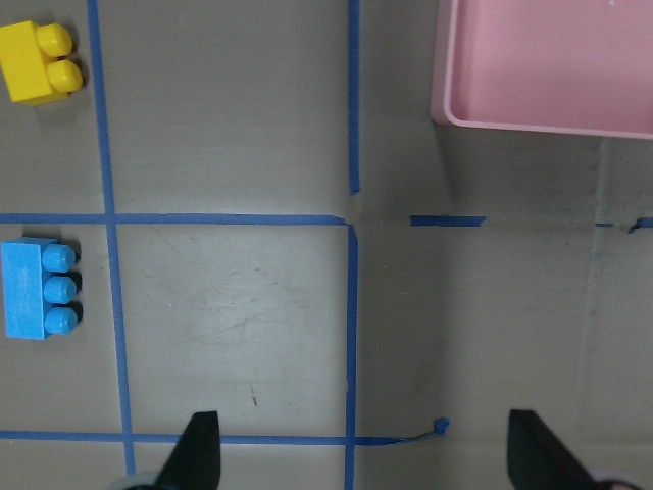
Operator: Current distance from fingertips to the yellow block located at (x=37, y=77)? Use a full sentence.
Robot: The distance from the fingertips to the yellow block located at (x=37, y=77) is 43.0cm.
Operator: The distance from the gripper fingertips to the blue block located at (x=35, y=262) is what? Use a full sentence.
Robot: The blue block located at (x=35, y=262) is located 41.5cm from the end effector's fingertips.
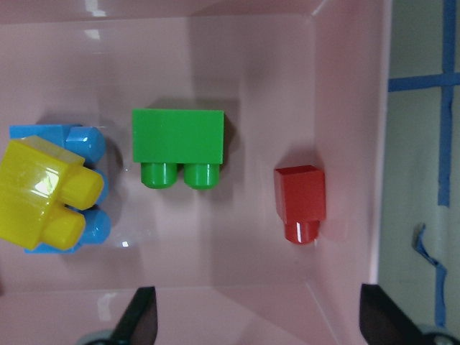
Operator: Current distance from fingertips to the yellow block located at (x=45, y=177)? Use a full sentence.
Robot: The distance from the fingertips to the yellow block located at (x=45, y=177) is 15.6cm.
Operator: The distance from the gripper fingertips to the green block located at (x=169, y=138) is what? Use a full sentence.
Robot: The green block located at (x=169, y=138) is located 12.7cm from the end effector's fingertips.
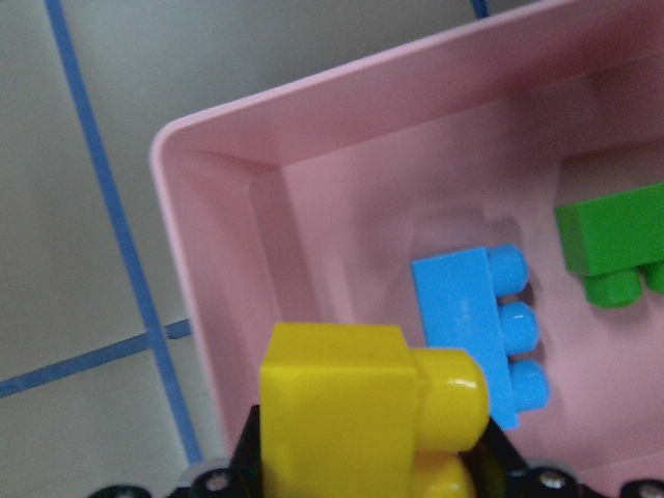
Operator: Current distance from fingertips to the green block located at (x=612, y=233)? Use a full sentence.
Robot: The distance from the fingertips to the green block located at (x=612, y=233) is 16.4cm.
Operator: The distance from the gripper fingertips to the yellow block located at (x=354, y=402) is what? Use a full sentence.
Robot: The yellow block located at (x=354, y=402) is located 3.5cm from the end effector's fingertips.
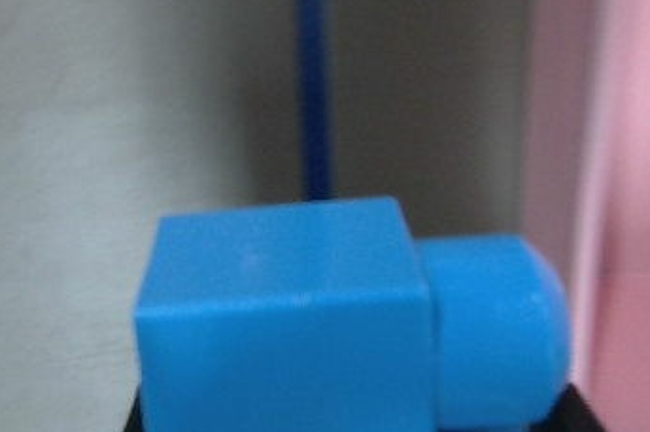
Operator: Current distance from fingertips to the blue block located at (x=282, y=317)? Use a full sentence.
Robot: The distance from the fingertips to the blue block located at (x=282, y=317) is 5.8cm.
